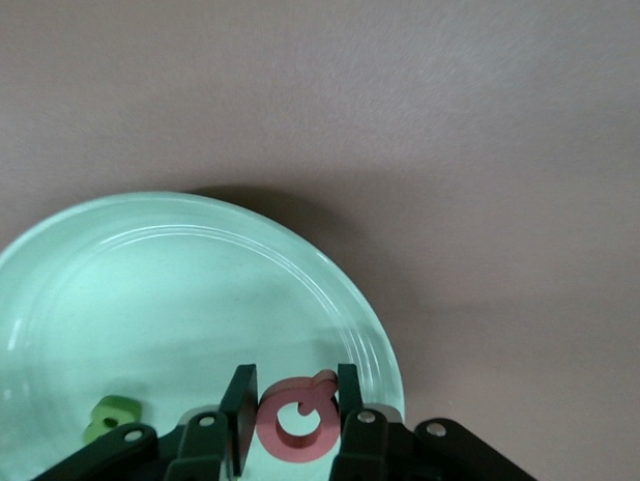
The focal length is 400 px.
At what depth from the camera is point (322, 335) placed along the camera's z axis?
184 millimetres

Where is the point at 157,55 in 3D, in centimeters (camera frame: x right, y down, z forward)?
(-6.8, -7.7, 16.7)

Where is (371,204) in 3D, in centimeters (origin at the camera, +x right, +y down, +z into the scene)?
(2.2, -1.6, 17.6)

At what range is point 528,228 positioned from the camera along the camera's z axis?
0.175 m

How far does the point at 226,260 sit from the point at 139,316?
0.171ft

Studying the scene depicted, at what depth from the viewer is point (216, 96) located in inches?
6.66

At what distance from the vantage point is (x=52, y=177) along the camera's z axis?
18.1 cm

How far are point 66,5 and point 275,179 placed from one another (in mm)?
111

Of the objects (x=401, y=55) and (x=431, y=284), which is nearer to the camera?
(x=401, y=55)

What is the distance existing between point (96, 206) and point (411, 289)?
0.448 ft

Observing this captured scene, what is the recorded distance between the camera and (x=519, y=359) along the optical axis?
189mm

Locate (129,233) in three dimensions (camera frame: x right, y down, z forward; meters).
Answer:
(-0.083, -0.003, 0.176)

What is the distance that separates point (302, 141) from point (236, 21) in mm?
55

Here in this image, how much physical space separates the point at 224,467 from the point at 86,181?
0.144 m

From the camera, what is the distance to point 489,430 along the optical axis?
0.198 metres

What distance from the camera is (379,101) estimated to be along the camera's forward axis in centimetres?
16.6

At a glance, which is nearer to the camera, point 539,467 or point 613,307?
point 613,307

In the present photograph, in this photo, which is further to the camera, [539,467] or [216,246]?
[539,467]

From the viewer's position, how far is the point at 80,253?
0.179 metres

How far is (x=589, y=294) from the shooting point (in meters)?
0.180

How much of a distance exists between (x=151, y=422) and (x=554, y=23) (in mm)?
256
